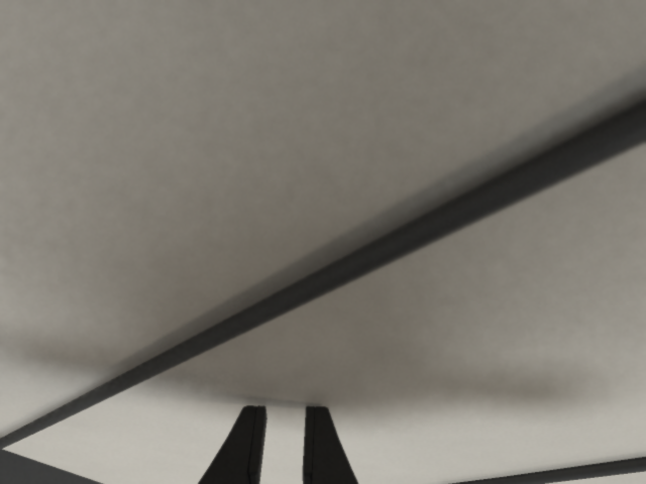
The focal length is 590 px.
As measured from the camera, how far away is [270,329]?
0.09m

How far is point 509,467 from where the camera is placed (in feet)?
0.50

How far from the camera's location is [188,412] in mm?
133

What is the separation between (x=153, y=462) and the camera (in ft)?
0.61

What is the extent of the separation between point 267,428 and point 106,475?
0.363ft

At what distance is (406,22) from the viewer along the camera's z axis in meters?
0.04

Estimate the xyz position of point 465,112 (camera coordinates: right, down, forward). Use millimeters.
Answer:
(12, -10, 48)

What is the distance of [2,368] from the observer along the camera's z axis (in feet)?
0.38

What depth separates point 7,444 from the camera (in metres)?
0.17

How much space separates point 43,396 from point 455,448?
0.312 ft

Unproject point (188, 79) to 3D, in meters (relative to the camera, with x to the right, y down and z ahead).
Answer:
(-0.011, -0.013, 0.047)

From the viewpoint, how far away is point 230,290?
7.9 cm

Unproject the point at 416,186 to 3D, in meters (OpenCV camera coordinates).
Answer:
(0.009, -0.005, 0.056)

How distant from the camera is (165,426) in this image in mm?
145
